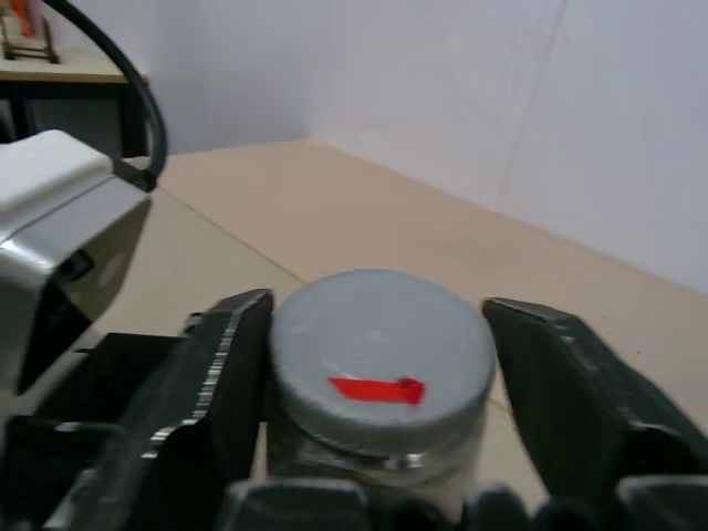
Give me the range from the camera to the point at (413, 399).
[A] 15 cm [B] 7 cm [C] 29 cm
B
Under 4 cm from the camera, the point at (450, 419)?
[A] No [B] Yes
A
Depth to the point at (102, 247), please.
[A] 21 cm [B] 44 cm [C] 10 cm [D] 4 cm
C
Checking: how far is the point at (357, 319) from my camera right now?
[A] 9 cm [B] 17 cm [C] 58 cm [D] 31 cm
A
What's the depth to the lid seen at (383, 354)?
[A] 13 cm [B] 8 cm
B
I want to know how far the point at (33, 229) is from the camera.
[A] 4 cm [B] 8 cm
B
